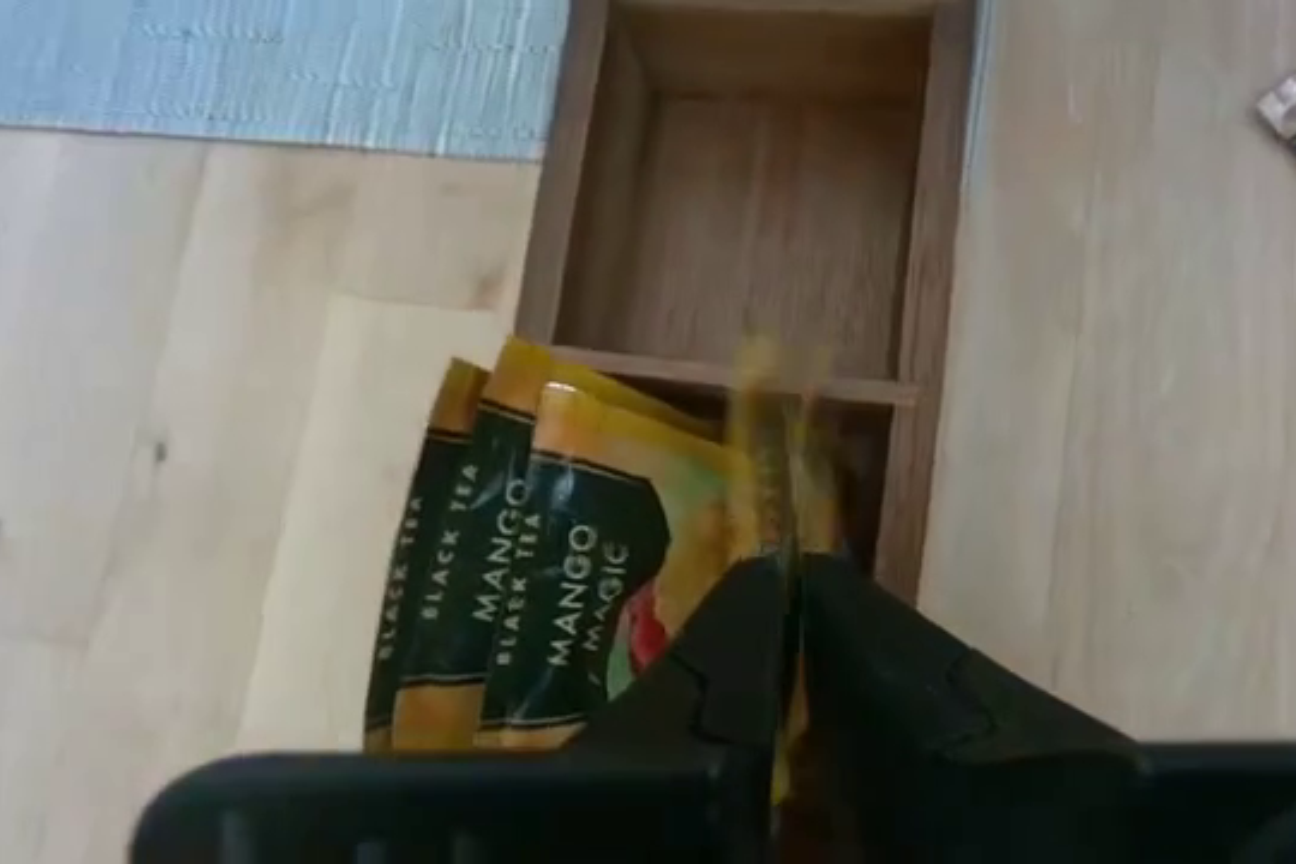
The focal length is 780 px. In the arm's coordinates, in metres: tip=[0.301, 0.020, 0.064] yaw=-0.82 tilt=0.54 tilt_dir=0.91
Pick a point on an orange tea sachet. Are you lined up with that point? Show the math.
Orange tea sachet: at (766, 445)
Spot straight below the gripper: (784, 577)
Gap right in the picture ≈ -0.001 m
Gap up in the picture ≈ 0.022 m
Picture right, in the arm's axes = (cos(yaw), sin(yaw)) = (cos(-0.82), sin(-0.82)) = (0.682, -0.731)
Picture up, in the arm's axes = (-sin(yaw), cos(yaw)) = (0.731, 0.682)
Move = gap right × picture right + gap up × picture up = -0.001 × (0.682, -0.731) + 0.022 × (0.731, 0.682) = (0.015, 0.016) m
Goal = tip + move = (0.301, 0.020) + (0.015, 0.016) = (0.316, 0.036) m
Length of the move = √(0.015² + 0.016²) = 0.022 m
Lined up (within 0.02 m)? 0.022 ≥ 0.02, so no
